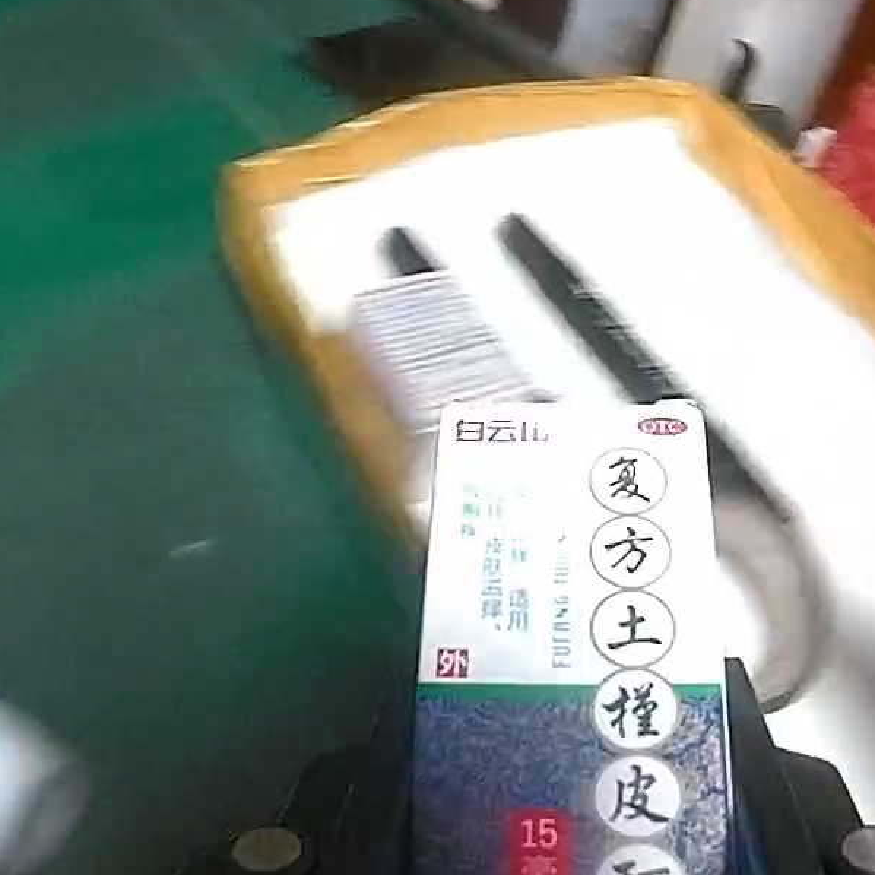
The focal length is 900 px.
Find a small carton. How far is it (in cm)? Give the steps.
Location: (571, 707)
Opposite edges: (413, 716), (726, 714)
Size in the image = √((726 − 413)² + (716 − 714)²) = 313 px
Actual size ≈ 3.4 cm
Depth = focal length × actual size / size in the image = 900 × 3.4 / 313 = 9.8 cm
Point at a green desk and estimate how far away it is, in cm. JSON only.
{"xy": [69, 327], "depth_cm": 25.1}
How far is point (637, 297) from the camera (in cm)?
29.3
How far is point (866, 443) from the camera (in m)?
0.28
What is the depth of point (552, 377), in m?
0.27
